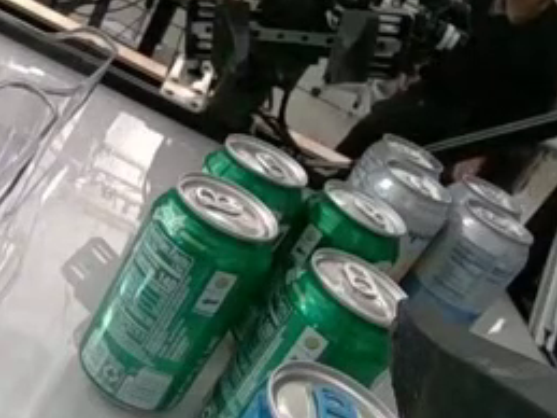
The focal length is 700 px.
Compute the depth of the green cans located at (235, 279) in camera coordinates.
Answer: 13.0 inches
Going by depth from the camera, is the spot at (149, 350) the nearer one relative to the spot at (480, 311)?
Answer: yes
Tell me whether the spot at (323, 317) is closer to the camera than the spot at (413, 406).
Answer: no
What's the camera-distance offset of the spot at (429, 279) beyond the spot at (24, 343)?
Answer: 7.7 inches
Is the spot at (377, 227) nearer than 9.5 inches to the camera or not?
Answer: no
